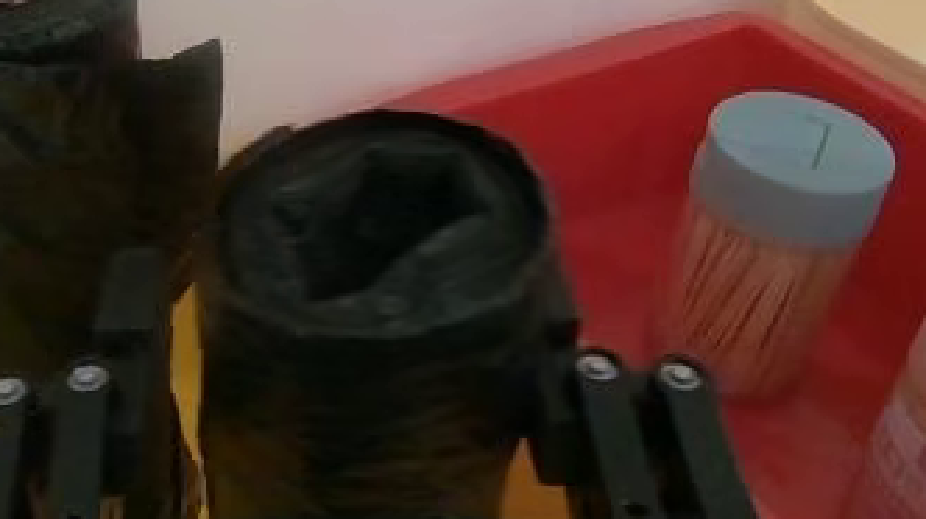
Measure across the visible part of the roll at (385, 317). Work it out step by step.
Physical span ~ 4.7 cm
Opposite edges: (202, 321), (548, 314)
Apparent span = sqrt((548 - 202)**2 + (321 - 314)**2) = 346 px
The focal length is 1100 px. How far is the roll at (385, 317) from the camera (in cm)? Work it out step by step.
Depth = focal length * physical span / apparent span = 1100 * 4.7 / 346 = 14.9 cm
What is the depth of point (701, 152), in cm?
31.8
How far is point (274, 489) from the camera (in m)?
0.15
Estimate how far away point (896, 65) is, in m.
0.37
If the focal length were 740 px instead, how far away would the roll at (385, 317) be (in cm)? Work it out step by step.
Depth = focal length * physical span / apparent span = 740 * 4.7 / 346 = 10.1 cm
